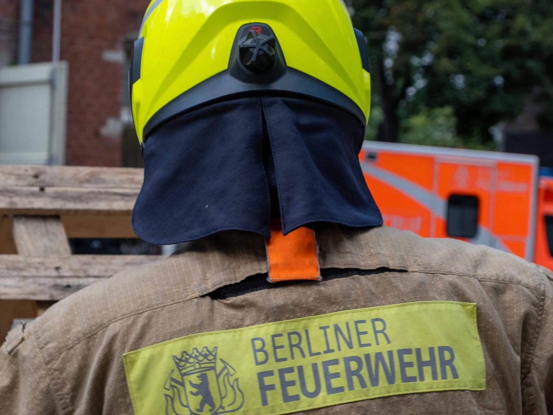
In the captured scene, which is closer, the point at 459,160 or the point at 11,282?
the point at 11,282

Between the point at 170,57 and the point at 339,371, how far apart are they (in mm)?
630

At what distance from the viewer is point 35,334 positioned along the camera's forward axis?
1.10 metres

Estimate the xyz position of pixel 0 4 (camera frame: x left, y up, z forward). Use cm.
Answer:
(322, 237, 792)

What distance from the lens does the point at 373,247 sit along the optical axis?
1182mm

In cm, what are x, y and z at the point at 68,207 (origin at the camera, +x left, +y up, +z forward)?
(65, 0, 212)

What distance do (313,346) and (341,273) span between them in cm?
14

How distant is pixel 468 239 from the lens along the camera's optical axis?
7.79 meters

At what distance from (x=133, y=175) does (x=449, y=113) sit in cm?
1473

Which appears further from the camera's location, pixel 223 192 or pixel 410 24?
pixel 410 24

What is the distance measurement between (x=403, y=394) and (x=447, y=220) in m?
6.74

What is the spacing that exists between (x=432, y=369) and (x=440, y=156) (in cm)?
676

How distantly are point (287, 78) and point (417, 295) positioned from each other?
17.4 inches

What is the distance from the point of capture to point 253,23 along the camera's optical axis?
3.91 ft

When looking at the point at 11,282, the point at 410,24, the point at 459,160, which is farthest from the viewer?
the point at 410,24

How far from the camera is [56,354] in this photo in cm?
108

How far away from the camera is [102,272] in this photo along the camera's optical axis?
6.66 feet

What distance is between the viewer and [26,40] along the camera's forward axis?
26.3 ft

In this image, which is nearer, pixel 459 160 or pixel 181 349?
pixel 181 349

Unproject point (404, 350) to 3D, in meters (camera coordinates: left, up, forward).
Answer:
(-0.21, -0.24, 1.10)

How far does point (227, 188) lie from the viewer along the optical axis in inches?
43.6

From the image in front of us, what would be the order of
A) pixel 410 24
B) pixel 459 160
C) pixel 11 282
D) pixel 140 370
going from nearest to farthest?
pixel 140 370, pixel 11 282, pixel 459 160, pixel 410 24

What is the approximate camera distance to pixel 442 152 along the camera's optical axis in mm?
7617
